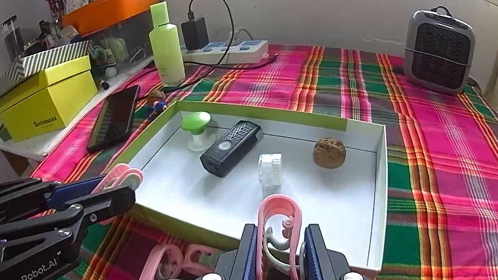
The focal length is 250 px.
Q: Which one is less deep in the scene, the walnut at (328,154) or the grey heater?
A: The walnut.
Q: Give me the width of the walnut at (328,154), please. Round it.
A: 3 centimetres.
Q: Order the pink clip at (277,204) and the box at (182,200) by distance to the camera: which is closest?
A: The pink clip.
